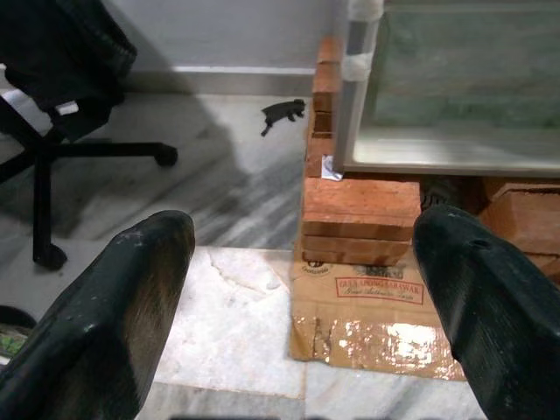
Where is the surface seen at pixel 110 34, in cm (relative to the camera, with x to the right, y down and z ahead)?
(-26.7, -27.4, 54.8)

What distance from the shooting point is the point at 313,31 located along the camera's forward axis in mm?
839

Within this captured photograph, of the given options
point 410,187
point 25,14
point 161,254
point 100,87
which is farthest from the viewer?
point 410,187

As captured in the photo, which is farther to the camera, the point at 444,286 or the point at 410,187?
the point at 410,187

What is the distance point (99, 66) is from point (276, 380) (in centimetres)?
60.7

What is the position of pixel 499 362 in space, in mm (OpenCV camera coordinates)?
(39, 28, 64)

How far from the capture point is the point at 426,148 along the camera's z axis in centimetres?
59.6

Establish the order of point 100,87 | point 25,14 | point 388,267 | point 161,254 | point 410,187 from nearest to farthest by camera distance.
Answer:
point 161,254 < point 25,14 < point 100,87 < point 410,187 < point 388,267

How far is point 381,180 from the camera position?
62.6 cm

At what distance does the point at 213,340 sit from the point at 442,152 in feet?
1.791

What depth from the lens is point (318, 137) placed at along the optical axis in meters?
0.691

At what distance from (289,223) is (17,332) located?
551 mm

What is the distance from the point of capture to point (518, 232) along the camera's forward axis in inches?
22.52

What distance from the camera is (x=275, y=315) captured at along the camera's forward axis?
716 mm

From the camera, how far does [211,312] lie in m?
0.725

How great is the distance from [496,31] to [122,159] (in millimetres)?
843

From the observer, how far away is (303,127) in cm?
94.7

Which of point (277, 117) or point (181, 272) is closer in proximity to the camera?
point (181, 272)

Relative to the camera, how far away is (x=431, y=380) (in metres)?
0.645

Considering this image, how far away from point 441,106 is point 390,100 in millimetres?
85

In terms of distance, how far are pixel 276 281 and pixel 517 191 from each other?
47.9 cm

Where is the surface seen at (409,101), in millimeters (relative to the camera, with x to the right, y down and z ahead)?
(208, -177, 576)

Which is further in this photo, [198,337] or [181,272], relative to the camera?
[198,337]
